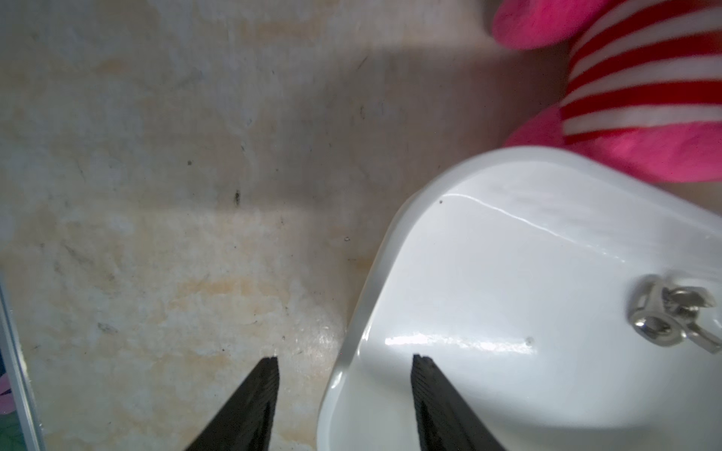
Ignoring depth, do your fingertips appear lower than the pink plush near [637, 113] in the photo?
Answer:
Yes
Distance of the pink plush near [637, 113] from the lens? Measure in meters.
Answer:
0.085 m
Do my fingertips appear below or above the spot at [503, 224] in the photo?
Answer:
Below
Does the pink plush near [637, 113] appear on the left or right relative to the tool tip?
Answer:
Right
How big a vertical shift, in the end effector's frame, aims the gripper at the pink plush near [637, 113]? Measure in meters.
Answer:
Up by 0.081 m
